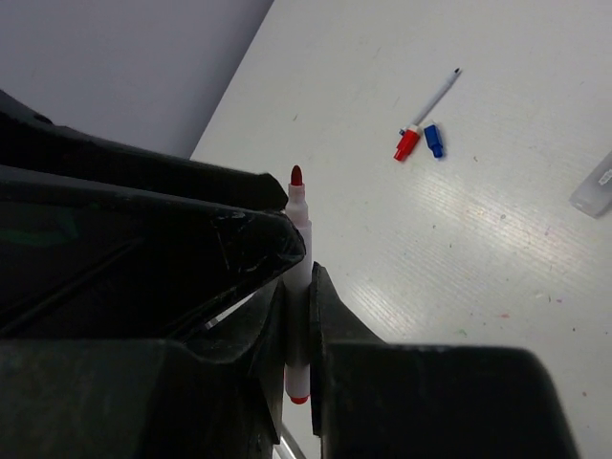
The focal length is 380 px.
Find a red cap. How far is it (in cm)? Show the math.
Position in the image: (406, 143)
Opposite edges: (397, 160), (417, 127)
Apparent span = √((417 − 397)² + (160 − 127)²) = 39 px
Actual span ≈ 4.0 cm
Distance from the camera = focal length × actual span ÷ apparent span = 380 × 4.0 ÷ 39 = 39.0 cm
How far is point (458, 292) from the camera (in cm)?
34.3
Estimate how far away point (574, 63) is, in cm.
32.5
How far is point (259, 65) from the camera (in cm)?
64.3
